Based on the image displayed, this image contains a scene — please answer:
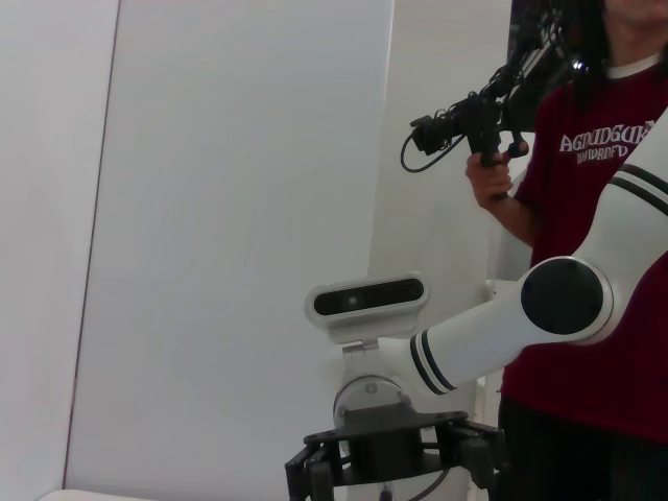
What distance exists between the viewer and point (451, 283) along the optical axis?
6.188 feet

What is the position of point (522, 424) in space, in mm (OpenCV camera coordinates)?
(331, 290, 1087)

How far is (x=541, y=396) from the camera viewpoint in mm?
1050

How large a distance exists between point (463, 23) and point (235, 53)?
3.805ft

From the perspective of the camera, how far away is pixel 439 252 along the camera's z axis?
1879mm

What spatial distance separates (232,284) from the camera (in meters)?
0.873

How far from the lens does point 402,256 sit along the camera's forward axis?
1.867 metres

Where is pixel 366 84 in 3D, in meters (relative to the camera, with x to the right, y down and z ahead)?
(0.055, -0.233, 0.873)

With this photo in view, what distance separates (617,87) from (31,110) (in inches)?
33.03

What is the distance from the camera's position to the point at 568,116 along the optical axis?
107.6cm

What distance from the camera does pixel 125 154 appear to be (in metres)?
0.854

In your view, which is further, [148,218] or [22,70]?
[148,218]

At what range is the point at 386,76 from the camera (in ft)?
2.876

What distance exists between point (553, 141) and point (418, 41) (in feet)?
2.754

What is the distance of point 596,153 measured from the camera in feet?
3.357

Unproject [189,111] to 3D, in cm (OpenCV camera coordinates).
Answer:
(-18.5, -19.2, 85.9)

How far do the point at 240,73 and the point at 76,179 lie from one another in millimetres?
254

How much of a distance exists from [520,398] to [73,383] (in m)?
0.707

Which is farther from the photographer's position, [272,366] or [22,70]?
[272,366]

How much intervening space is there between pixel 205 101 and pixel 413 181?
1084 mm

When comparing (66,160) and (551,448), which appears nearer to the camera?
(66,160)
